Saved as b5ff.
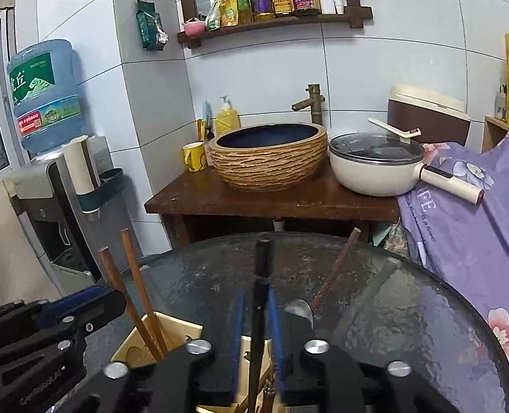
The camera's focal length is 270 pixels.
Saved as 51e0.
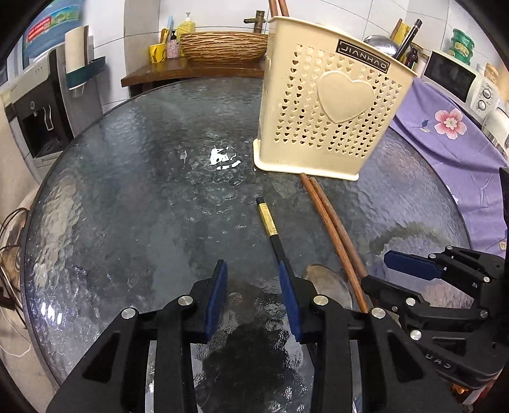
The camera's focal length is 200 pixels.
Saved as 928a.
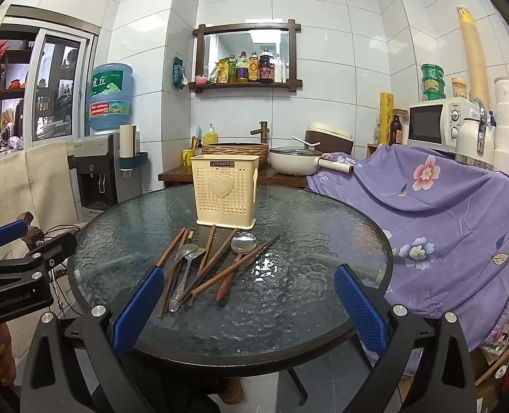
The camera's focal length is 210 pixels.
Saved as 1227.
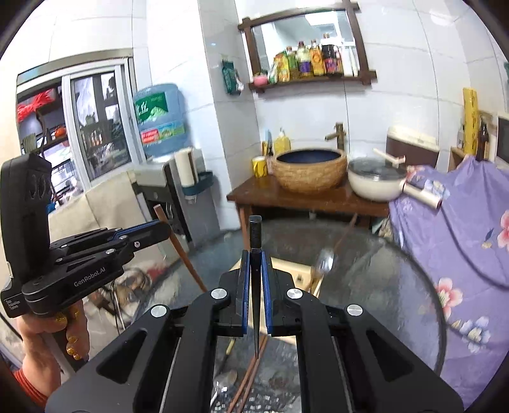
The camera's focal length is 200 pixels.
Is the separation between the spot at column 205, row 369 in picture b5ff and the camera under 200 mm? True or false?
True
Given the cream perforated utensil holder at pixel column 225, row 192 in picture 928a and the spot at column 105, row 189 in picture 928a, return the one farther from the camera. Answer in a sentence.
Of the cream perforated utensil holder at pixel column 225, row 192 in picture 928a and the spot at column 105, row 189 in picture 928a, the more distant from the viewpoint is the spot at column 105, row 189 in picture 928a.
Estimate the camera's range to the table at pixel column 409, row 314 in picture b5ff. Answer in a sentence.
The distance from the camera to the table at pixel column 409, row 314 in picture b5ff is 346 mm.
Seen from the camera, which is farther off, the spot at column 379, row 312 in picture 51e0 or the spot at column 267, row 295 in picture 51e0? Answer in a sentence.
Of the spot at column 379, row 312 in picture 51e0 and the spot at column 267, row 295 in picture 51e0, the more remote from the camera is the spot at column 267, row 295 in picture 51e0.
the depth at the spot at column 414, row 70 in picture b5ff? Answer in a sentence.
In camera coordinates, the spot at column 414, row 70 in picture b5ff has a depth of 813 mm.
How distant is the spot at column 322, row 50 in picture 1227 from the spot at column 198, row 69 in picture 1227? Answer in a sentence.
The direct distance between the spot at column 198, row 69 in picture 1227 and the spot at column 322, row 50 in picture 1227 works out to 659 mm.
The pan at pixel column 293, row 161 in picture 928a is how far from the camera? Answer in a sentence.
By my estimate, the pan at pixel column 293, row 161 in picture 928a is 987 mm from the camera.
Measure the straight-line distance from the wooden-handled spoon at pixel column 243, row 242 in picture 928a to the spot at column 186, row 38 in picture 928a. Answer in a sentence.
The Euclidean distance from the wooden-handled spoon at pixel column 243, row 242 in picture 928a to the spot at column 186, row 38 in picture 928a measures 1500 mm.
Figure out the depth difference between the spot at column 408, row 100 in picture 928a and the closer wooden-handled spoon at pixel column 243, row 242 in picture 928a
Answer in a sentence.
Depth-wise, the spot at column 408, row 100 in picture 928a exceeds the wooden-handled spoon at pixel column 243, row 242 in picture 928a by 567 mm.
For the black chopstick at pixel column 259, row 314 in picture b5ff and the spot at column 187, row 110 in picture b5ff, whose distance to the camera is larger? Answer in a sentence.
Given the black chopstick at pixel column 259, row 314 in picture b5ff and the spot at column 187, row 110 in picture b5ff, the farther one from the lens is the spot at column 187, row 110 in picture b5ff.
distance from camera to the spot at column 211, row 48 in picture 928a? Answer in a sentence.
The estimated depth of the spot at column 211, row 48 in picture 928a from the camera is 1217 mm.
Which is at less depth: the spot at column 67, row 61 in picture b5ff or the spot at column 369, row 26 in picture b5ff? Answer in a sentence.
Comparing the spot at column 67, row 61 in picture b5ff and the spot at column 369, row 26 in picture b5ff, the smaller distance from the camera belongs to the spot at column 67, row 61 in picture b5ff.
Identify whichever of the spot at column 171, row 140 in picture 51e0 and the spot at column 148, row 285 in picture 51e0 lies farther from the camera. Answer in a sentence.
When the spot at column 171, row 140 in picture 51e0 and the spot at column 148, row 285 in picture 51e0 are compared by camera distance, the farther is the spot at column 171, row 140 in picture 51e0.
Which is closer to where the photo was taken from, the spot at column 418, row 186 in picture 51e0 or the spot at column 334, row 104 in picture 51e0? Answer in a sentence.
When the spot at column 418, row 186 in picture 51e0 and the spot at column 334, row 104 in picture 51e0 are compared by distance to the camera, the closer is the spot at column 334, row 104 in picture 51e0.
